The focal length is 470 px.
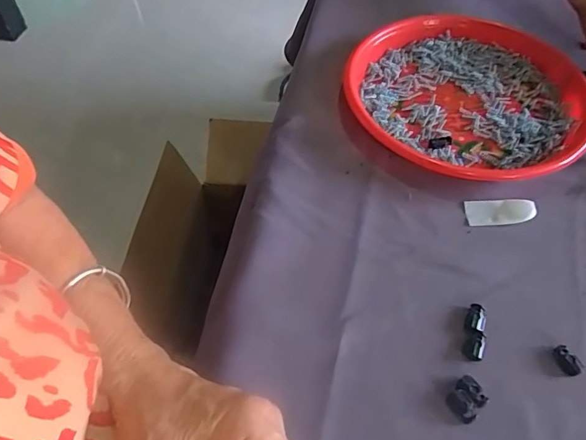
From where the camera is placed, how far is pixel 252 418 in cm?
22.0

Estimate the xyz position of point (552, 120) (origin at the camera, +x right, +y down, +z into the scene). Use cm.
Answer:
(25.2, -9.7, 45.0)

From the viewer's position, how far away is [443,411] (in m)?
0.308

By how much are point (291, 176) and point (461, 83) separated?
0.706ft

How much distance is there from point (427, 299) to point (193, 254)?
0.582 meters

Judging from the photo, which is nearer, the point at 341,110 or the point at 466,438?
the point at 466,438

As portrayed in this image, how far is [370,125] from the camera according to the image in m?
0.427

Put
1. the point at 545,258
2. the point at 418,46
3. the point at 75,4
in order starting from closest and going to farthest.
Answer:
the point at 545,258
the point at 418,46
the point at 75,4

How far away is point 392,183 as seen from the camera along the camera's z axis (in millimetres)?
421

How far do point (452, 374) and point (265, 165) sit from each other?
23.8 centimetres

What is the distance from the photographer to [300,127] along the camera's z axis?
457 mm

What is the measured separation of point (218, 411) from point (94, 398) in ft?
0.217

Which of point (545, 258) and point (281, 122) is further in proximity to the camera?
point (281, 122)

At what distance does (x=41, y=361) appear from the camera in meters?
0.213

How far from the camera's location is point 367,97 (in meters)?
0.478

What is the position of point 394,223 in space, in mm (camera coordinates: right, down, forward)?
(86, 3, 394)

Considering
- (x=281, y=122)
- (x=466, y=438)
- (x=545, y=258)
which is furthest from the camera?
(x=281, y=122)

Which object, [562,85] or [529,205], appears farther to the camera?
[562,85]

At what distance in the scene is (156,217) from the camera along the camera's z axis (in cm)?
83.5

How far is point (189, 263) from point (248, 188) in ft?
1.560

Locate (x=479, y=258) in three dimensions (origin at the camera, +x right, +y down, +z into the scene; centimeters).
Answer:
(14.9, 3.1, 37.3)

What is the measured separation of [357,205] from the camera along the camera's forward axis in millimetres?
407

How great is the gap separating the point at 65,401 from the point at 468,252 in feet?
0.979
